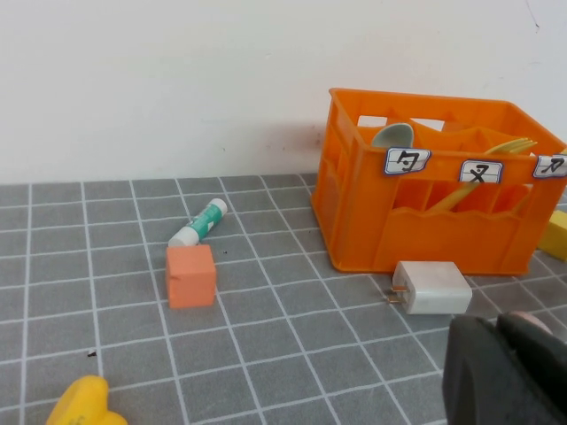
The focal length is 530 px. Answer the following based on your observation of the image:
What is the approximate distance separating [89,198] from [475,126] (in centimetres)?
42.3

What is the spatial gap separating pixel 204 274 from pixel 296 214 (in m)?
0.184

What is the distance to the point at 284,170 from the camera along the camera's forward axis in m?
0.673

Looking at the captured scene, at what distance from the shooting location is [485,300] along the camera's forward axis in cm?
49.3

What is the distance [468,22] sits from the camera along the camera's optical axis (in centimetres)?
63.0

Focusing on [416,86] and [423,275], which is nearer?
[423,275]

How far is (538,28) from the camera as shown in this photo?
659 millimetres

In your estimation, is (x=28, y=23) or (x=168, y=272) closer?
(x=168, y=272)

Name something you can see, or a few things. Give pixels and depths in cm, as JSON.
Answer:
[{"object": "orange cutlery holder", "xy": [426, 235], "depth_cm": 49.5}, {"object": "white charger", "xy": [431, 288], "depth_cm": 46.1}, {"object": "yellow fork", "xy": [509, 146], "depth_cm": 46.2}, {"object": "mint spoon", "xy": [393, 135], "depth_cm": 44.8}]

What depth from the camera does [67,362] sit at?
390 mm

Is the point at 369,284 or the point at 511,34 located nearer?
the point at 369,284

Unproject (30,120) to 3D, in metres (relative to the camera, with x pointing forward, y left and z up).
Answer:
(0.556, 0.258, 0.102)

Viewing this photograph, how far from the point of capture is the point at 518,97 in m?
0.709

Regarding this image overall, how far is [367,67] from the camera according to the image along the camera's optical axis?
627 millimetres

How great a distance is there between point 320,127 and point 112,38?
256 mm

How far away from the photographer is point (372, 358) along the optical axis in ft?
1.386

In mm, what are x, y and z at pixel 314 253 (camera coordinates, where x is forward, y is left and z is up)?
(535, -33, -34)

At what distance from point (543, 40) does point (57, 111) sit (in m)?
0.580
